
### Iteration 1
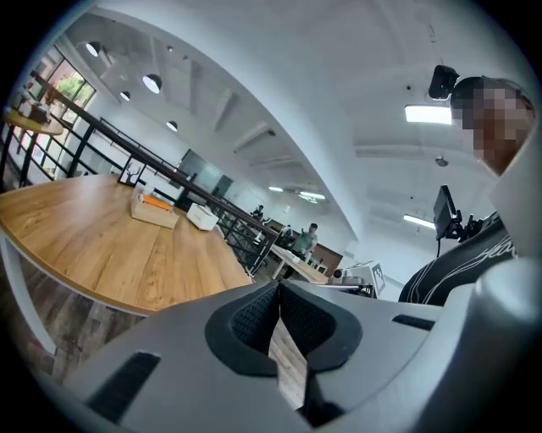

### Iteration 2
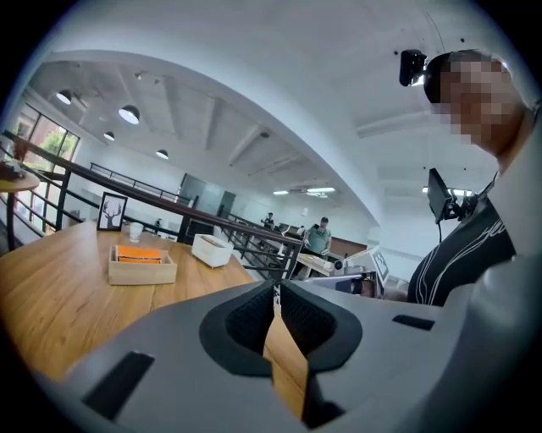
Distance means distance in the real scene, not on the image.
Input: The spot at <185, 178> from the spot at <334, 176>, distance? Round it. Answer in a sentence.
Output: The spot at <185, 178> and the spot at <334, 176> are 587 cm apart.
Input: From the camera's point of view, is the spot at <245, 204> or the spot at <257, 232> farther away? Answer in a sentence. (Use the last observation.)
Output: Depth comparison of the spot at <257, 232> and the spot at <245, 204>: the farther is the spot at <245, 204>.
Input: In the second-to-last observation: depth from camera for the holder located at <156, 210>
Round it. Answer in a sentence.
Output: The picture puts the holder located at <156, 210> at a depth of 50 cm.
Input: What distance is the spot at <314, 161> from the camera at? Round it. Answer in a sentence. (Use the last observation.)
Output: The range from the camera to the spot at <314, 161> is 177 cm.
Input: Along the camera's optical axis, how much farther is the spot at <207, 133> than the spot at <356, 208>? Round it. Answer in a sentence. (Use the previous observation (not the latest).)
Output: The difference in camera distance, the spot at <207, 133> minus the spot at <356, 208>, is 165 cm.
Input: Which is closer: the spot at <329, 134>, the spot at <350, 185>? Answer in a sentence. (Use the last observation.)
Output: Of the spot at <329, 134> and the spot at <350, 185>, nearest the camera position is the spot at <329, 134>.
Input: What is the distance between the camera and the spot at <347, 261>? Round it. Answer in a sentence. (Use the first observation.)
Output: The camera sees the spot at <347, 261> at a depth of 408 cm.
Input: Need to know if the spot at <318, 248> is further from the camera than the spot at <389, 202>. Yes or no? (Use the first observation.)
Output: Yes
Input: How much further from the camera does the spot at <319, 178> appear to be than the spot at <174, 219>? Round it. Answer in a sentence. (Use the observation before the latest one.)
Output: The range offset of the spot at <319, 178> beyond the spot at <174, 219> is 151 cm.
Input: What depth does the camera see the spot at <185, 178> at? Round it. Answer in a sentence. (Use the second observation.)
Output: Relative to the camera, the spot at <185, 178> sits at a depth of 490 cm.
